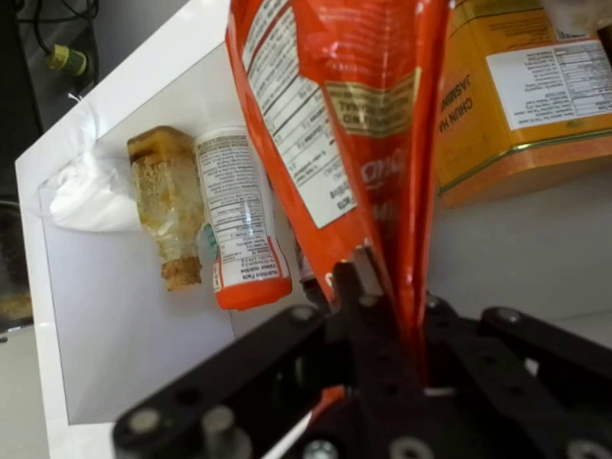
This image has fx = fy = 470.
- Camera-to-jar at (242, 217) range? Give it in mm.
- 359 mm
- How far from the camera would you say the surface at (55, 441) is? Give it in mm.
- 377 mm
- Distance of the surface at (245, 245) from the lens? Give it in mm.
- 356 mm
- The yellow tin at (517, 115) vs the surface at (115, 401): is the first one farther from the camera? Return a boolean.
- false
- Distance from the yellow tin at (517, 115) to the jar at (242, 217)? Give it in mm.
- 199 mm
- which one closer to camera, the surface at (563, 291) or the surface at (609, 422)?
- the surface at (609, 422)
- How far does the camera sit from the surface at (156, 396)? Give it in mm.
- 91 mm
